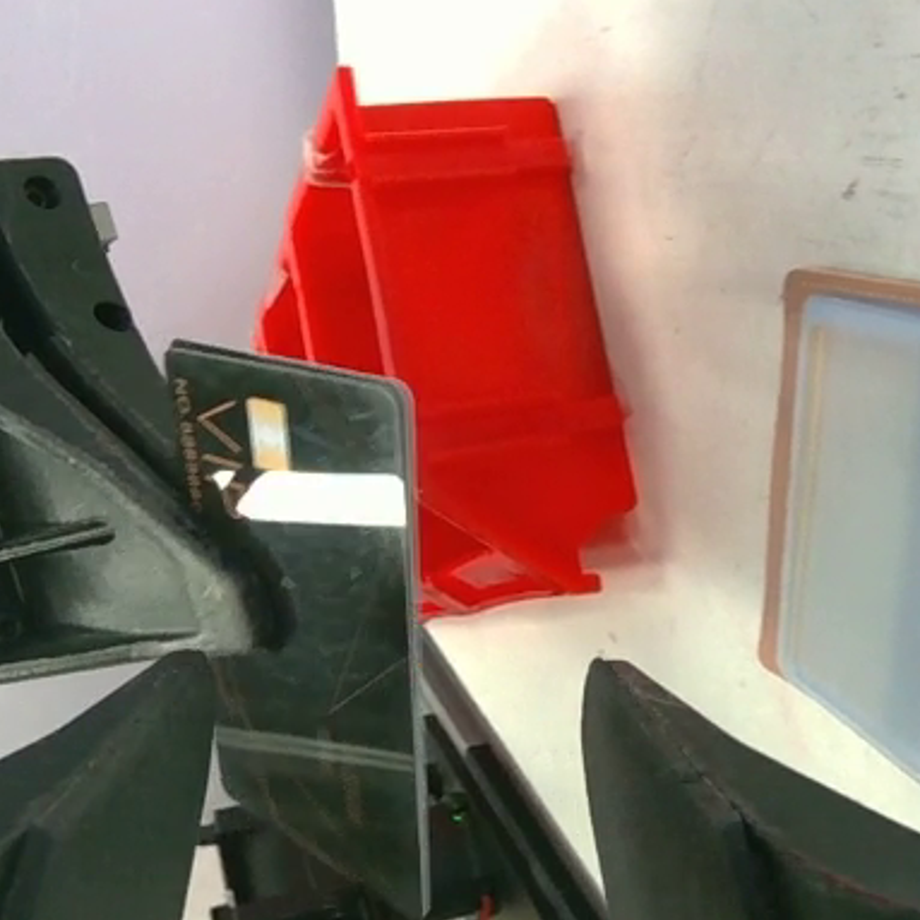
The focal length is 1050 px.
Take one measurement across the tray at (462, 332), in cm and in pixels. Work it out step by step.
Real span: about 18.6 cm
Opposite edges: (384, 103), (487, 609)
Span in pixels = sqrt((487 - 384)^2 + (609 - 103)^2) = 516 px
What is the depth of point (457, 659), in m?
0.589
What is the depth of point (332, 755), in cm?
16.6
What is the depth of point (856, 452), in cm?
23.3
